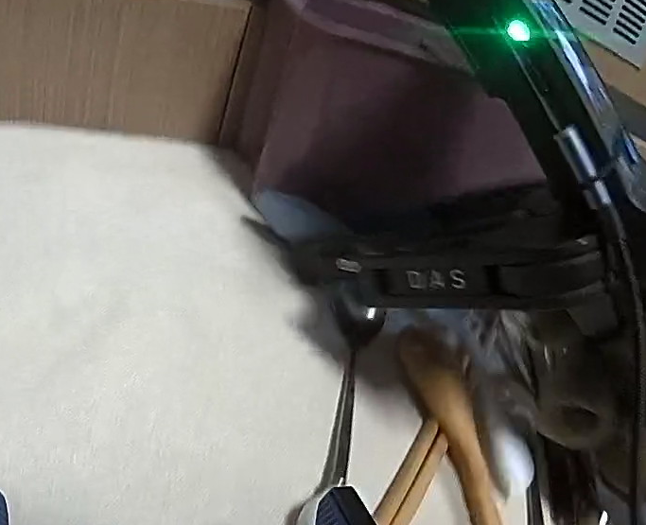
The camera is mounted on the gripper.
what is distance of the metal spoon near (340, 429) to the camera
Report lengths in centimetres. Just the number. 21.0
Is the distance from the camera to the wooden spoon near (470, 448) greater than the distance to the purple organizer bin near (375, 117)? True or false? False
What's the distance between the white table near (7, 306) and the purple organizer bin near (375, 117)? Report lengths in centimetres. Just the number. 17.9
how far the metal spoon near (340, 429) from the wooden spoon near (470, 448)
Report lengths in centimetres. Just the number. 5.5
